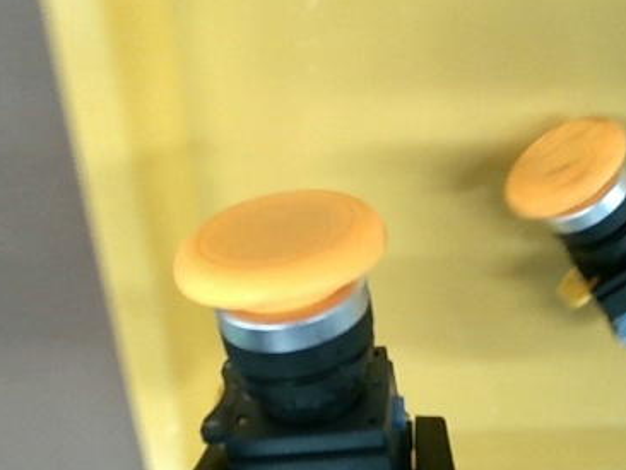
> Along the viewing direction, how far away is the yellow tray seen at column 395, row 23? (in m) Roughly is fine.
0.19 metres
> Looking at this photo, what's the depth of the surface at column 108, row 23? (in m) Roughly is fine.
0.18 metres
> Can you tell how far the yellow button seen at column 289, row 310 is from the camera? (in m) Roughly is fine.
0.12 metres
